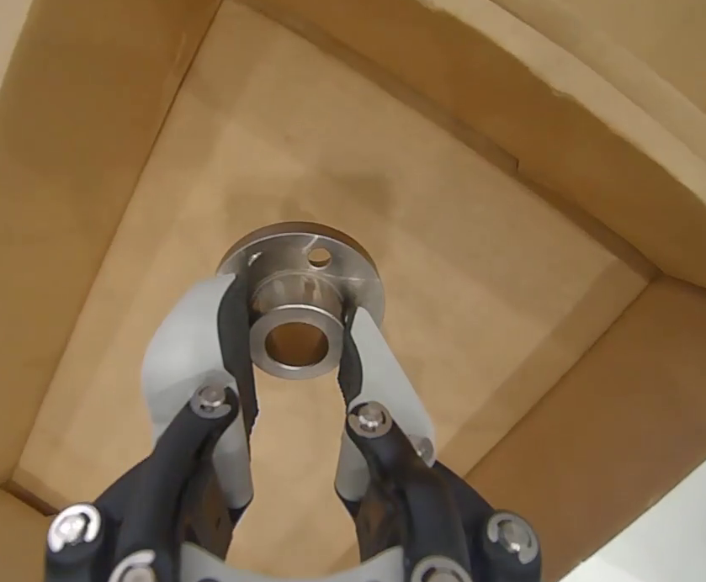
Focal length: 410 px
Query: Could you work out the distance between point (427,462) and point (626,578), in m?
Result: I get 0.219 meters.
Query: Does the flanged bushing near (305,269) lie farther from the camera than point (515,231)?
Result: Nope.
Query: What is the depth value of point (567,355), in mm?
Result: The depth is 182 millimeters.
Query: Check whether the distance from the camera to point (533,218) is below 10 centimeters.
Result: Nope.
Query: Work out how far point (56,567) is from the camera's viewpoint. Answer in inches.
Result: About 2.2 inches from the camera.
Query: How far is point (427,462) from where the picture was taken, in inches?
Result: It's about 3.3 inches away.
